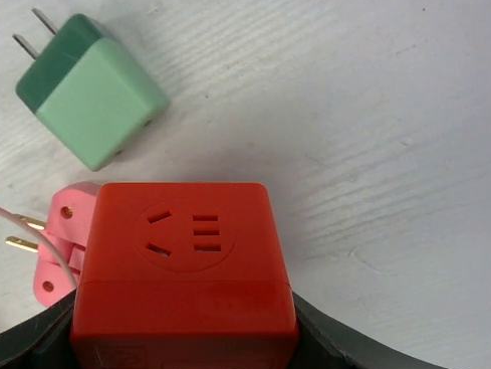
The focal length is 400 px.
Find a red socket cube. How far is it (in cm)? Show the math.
Location: (181, 257)
Edges: (75, 300), (292, 300)
Span in pixels = 292 - 75 = 217 px
Real span ~ 5.7 cm
Depth = focal length * real span / span in pixels = 400 * 5.7 / 217 = 10.5 cm
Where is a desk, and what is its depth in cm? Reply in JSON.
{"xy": [382, 147], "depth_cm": 16.1}
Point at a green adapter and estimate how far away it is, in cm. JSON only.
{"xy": [95, 91], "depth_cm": 14.5}
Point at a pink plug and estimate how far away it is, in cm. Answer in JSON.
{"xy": [63, 232], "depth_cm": 17.8}
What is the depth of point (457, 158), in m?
0.158
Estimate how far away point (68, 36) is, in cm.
14.0
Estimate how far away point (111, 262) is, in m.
0.110
